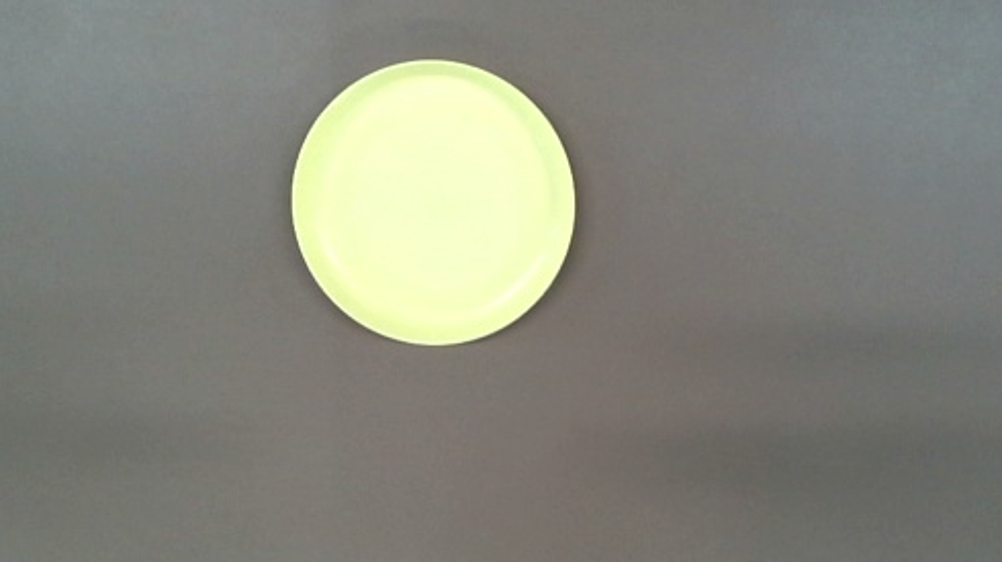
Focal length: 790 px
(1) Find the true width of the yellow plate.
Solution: 183 mm
